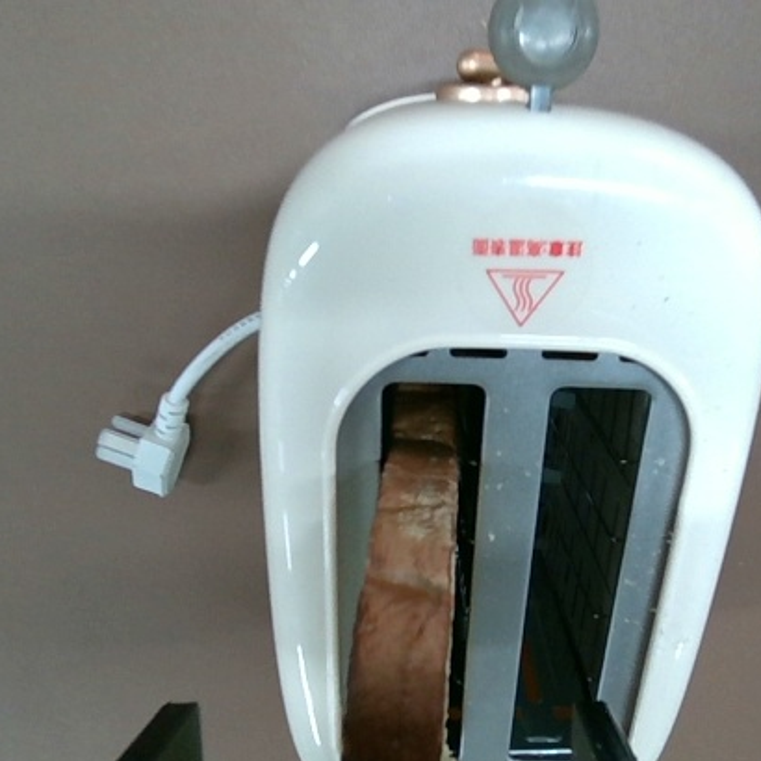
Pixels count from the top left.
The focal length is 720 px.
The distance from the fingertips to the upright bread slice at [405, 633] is 4.3 cm.
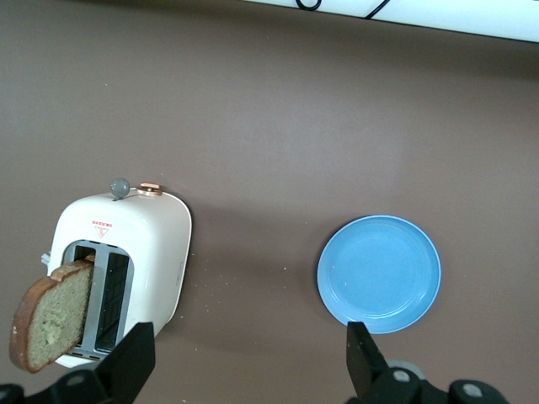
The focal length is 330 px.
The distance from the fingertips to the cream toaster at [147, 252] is 26.3 cm.
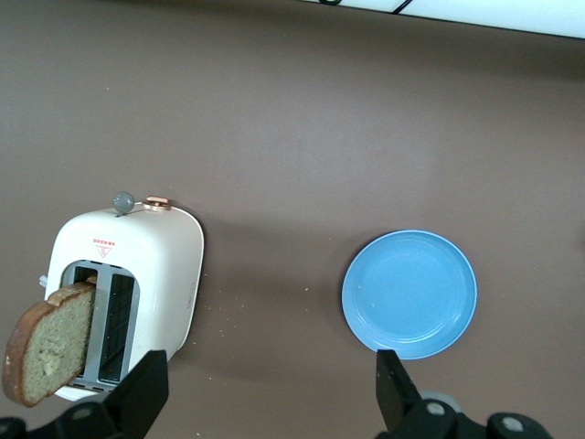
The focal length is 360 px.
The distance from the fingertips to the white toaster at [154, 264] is 26.0 cm.
